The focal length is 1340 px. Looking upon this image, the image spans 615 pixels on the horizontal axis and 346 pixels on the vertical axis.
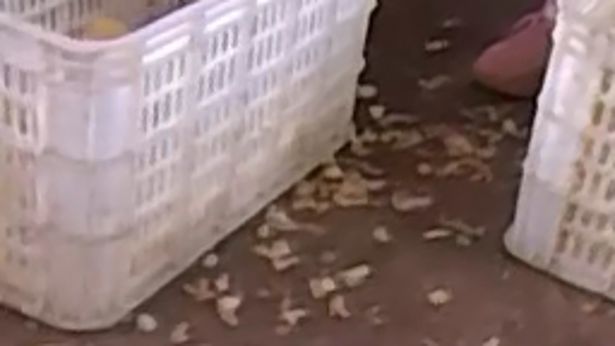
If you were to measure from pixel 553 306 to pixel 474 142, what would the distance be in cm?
27.6

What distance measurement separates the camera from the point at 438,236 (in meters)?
1.40

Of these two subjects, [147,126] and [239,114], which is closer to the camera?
[147,126]

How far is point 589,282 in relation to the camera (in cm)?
133.4

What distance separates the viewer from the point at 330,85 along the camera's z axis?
144.5 cm

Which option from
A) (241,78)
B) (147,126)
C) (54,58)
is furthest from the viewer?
(241,78)

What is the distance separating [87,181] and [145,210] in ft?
0.30

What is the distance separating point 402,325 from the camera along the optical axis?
4.197 feet

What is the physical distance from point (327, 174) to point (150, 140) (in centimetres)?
34.0

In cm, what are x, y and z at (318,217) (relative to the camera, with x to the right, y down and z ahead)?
(1.1, 4.6, 140.3)

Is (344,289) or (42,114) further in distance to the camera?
(344,289)

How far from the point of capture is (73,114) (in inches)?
43.33

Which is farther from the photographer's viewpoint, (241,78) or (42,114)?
(241,78)

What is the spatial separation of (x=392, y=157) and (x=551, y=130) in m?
0.27

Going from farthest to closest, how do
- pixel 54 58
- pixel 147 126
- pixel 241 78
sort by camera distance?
pixel 241 78, pixel 147 126, pixel 54 58

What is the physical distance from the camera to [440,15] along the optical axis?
1.82m

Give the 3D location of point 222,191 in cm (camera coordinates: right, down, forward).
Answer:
(-8.2, 1.7, 130.8)

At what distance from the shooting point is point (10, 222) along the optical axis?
1.16 m

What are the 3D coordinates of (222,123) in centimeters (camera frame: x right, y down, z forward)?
(-7.9, -4.6, 125.8)

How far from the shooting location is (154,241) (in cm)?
123.3

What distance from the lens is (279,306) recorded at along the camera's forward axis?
1.25 m

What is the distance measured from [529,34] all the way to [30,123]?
30.06 inches

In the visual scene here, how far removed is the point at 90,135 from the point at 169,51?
3.84 inches
